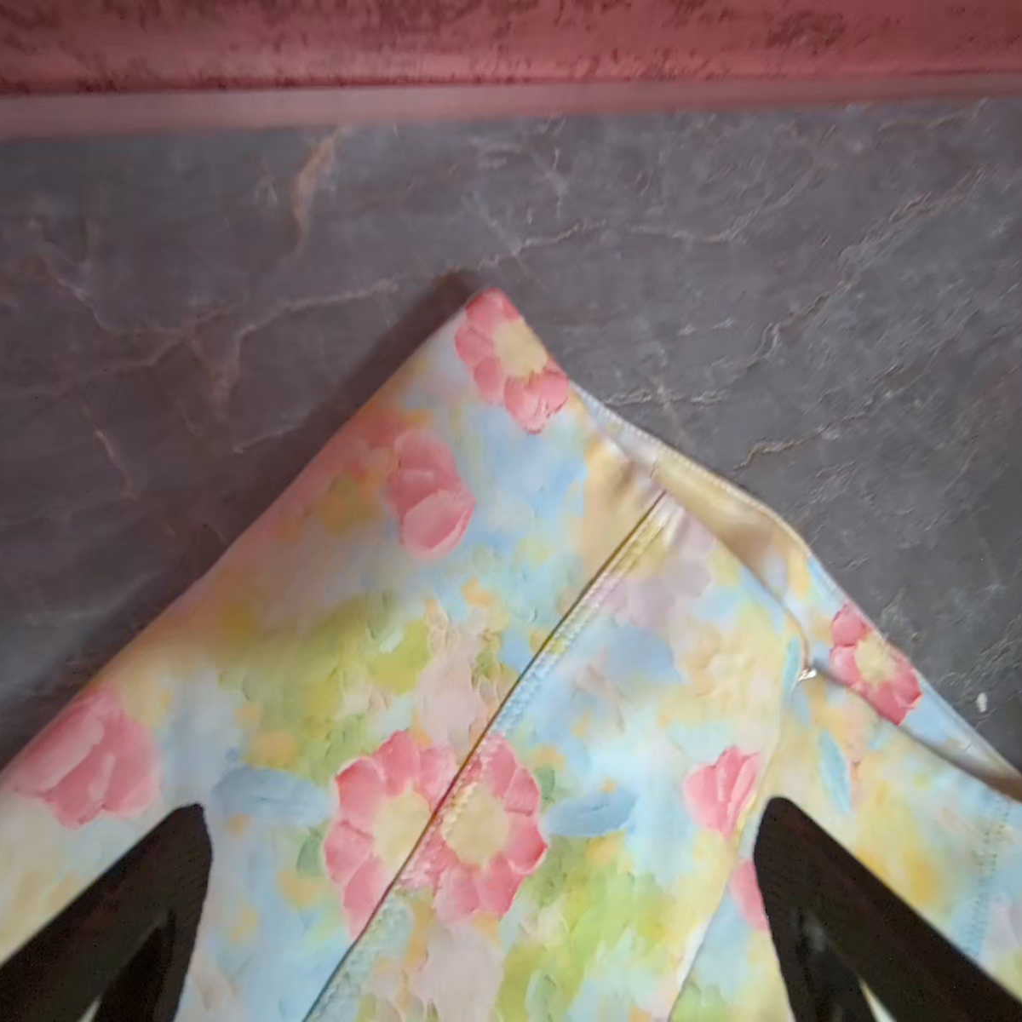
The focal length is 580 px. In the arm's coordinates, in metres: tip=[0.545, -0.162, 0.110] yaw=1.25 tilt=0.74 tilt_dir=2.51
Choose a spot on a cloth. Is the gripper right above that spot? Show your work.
Cloth: at (485, 693)
Spot straight below the gripper: (412, 753)
Gap right in the image ≈ 0.022 m
Gap up in the image ≈ 0.015 m
Image right, in the arm's axes = (cos(yaw), sin(yaw)) = (cos(1.25), sin(1.25)) = (0.315, 0.949)
Image up, in the arm's axes = (-sin(yaw), cos(yaw)) = (-0.949, 0.315)
Move = gap right × image right + gap up × image up = 0.022 × (0.315, 0.949) + 0.015 × (-0.949, 0.315) = (-0.007, 0.026) m
New position = tip + move = (0.545, -0.162) + (-0.007, 0.026) = (0.538, -0.136) m
Length of the move = √((-0.007)² + 0.026²) = 0.027 m
Lined up (within 0.02 m)? 0.027 ≥ 0.02, so no
